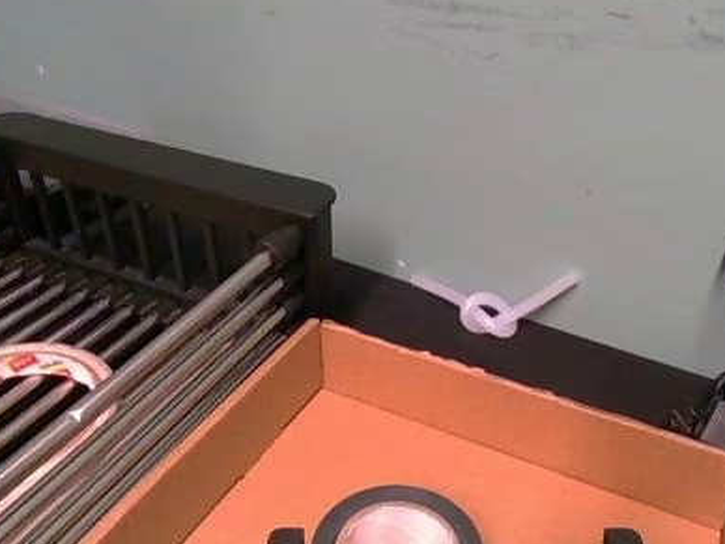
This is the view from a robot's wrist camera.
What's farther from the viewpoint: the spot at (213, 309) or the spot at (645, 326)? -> The spot at (645, 326).
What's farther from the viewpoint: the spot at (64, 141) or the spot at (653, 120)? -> The spot at (64, 141).
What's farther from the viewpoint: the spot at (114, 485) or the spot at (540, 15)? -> The spot at (540, 15).
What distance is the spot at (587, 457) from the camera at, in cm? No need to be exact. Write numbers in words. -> Thirty centimetres.
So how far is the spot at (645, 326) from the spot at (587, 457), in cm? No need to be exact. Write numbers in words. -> Ten centimetres.
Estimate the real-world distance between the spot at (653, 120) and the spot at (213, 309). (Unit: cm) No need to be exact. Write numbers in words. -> Twenty centimetres.
